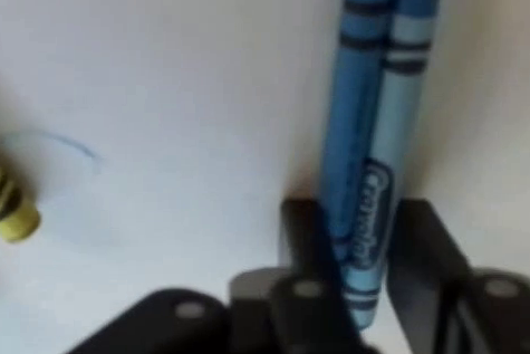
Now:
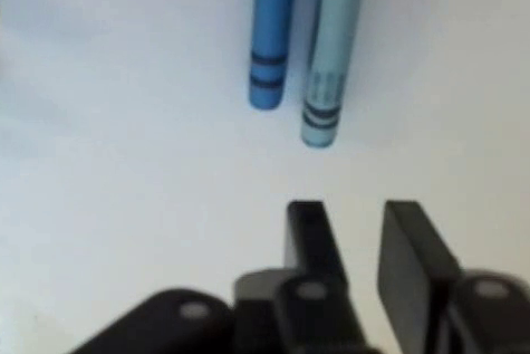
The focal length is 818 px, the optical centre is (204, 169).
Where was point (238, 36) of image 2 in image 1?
[265, 255]
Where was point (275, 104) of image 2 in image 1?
hidden
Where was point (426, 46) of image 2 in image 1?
hidden
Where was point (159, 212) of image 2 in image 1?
out of view
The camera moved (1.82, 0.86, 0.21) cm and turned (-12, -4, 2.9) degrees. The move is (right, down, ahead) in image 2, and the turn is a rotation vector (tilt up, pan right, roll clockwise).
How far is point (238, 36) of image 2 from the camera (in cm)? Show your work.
Same point in image 1: (265, 255)
Lens distortion: small
With the camera's turn undone = (265, 255) rotated by (12, 4, -2.9) degrees = (323, 78)
Parallax in x = 323 - 238 = 85 px
Pixels from centre = 323 - 204 = 119 px
Depth = (focal length · move right - pixels from centre · move ahead) / parallax = (818 · 1.82 - 119 · 0.21) / 85 = (1488.76 - 24.99) / 85 = 1463.77 / 85 = 17.2 cm
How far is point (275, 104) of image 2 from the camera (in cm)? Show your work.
Same point in image 1: hidden, so can't triangulate
Depth ≈ 18.0 cm
